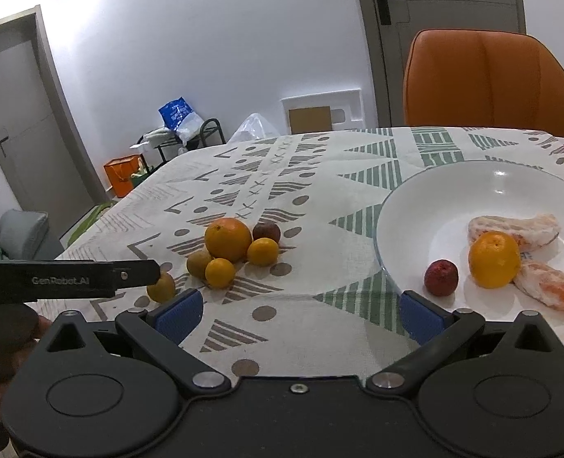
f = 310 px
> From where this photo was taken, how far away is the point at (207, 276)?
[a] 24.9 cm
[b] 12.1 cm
a
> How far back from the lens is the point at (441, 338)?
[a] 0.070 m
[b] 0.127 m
a
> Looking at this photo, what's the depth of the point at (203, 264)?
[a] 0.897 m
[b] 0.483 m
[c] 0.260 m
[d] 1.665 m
c
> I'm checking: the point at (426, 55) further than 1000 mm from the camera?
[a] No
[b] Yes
a
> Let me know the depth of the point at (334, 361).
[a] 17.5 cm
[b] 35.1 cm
a
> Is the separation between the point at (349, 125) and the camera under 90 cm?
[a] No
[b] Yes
a
